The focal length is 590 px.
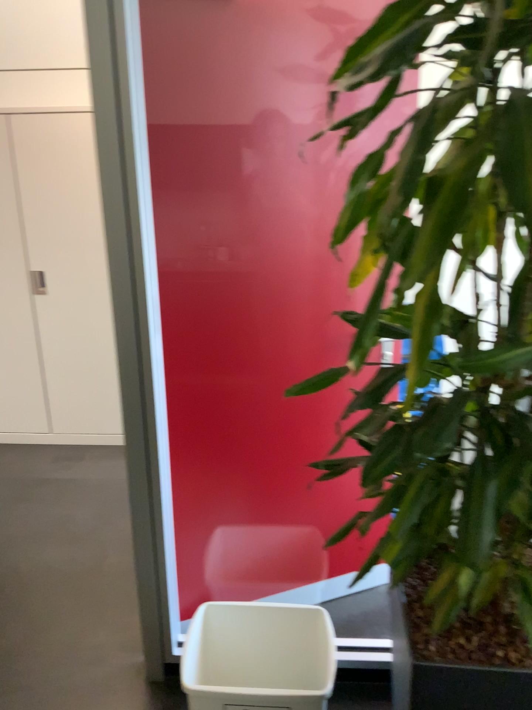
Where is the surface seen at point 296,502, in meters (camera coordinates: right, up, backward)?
(0.11, -0.55, -2.11)

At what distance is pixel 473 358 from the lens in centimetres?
90

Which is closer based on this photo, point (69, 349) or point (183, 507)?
point (183, 507)

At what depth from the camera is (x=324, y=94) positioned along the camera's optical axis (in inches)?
68.2

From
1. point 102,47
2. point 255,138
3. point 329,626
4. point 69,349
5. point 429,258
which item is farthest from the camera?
point 69,349

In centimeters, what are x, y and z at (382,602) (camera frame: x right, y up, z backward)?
(45, -97, -224)

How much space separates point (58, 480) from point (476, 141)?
2932 mm

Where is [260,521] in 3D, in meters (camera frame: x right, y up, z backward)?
(-0.02, -0.61, -2.08)

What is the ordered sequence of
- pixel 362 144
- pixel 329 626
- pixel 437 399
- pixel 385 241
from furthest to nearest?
pixel 329 626, pixel 362 144, pixel 437 399, pixel 385 241

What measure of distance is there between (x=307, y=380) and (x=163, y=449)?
88cm

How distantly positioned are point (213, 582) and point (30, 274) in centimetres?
204

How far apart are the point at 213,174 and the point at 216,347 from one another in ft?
1.69

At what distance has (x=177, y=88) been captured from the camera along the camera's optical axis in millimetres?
1577

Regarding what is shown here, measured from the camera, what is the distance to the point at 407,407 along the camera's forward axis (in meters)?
1.09

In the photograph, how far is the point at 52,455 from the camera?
343 centimetres

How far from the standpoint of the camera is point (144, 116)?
1551mm

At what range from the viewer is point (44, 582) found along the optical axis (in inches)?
93.1

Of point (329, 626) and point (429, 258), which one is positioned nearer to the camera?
point (429, 258)

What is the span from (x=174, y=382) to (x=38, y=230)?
1819 mm

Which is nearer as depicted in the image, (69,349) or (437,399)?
(437,399)

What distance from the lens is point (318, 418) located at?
2.05m

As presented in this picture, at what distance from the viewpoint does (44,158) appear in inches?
121

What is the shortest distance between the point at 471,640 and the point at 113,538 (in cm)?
189
